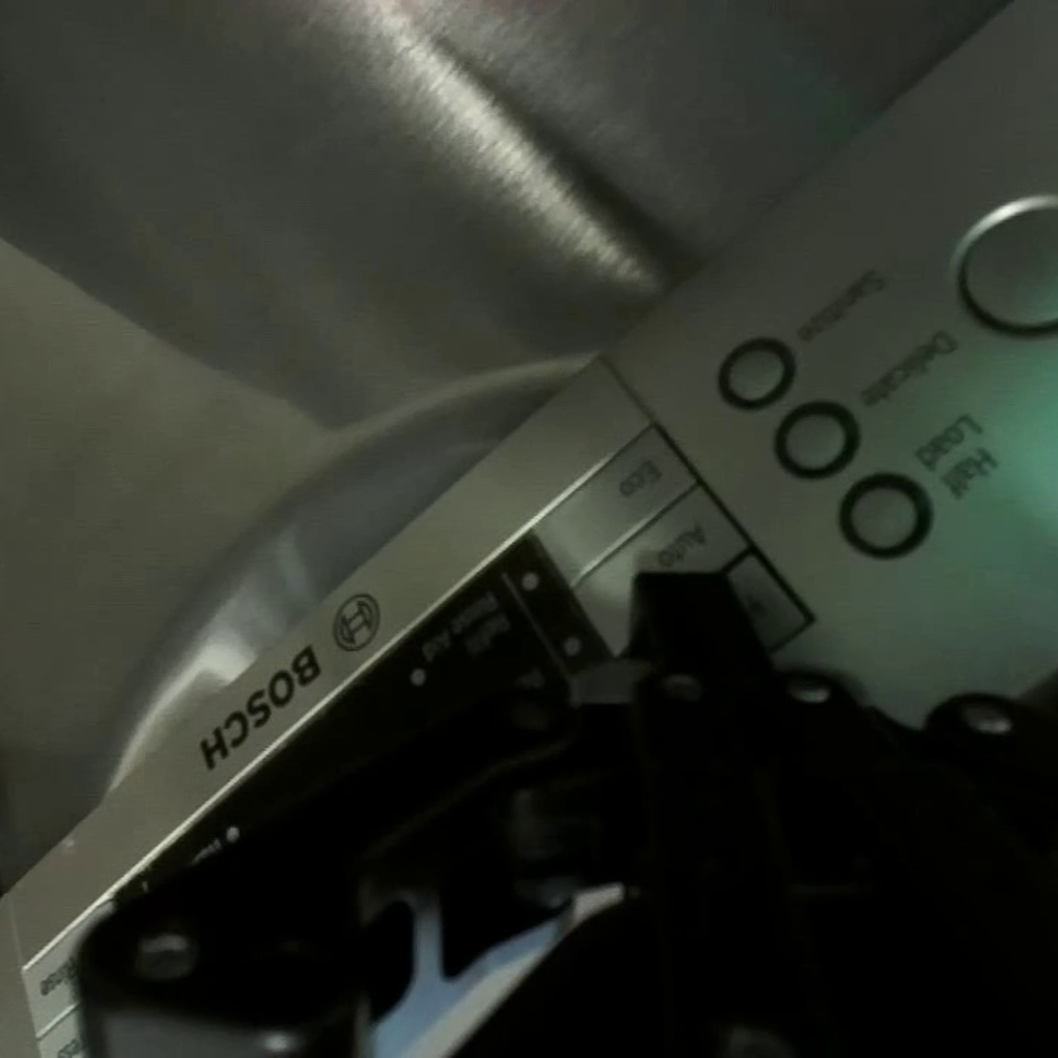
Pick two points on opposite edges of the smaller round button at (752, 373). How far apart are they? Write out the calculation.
Real span: about 1.2 cm
Opposite edges: (720, 373), (794, 373)
Span in the image = 794 - 720 = 74 px
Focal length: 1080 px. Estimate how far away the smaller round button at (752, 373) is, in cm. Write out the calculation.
Distance from the camera = focal length * real span / span in the image = 1080 * 1.2 / 74 = 17.5 cm
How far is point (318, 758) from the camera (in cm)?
20.8
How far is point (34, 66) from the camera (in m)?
0.471
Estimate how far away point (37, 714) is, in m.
0.295
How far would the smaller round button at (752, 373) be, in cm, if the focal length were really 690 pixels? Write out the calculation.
Distance from the camera = focal length * real span / span in the image = 690 * 1.2 / 74 = 11.2 cm
